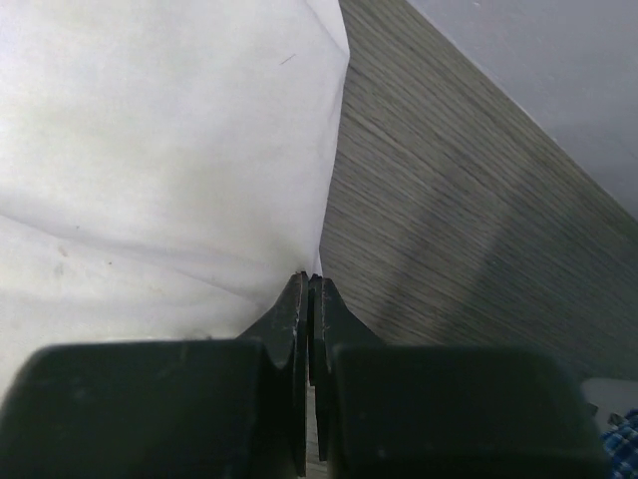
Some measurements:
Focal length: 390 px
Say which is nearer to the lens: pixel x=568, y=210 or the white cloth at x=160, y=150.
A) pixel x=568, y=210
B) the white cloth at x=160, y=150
B

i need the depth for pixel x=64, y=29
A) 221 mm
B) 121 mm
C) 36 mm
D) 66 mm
B

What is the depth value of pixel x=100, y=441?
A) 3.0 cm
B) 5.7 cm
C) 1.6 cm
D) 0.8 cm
A

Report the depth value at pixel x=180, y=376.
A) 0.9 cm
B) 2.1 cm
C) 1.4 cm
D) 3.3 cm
D

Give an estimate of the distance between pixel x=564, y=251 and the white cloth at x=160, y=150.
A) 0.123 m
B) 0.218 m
B

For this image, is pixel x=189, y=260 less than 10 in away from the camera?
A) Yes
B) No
A

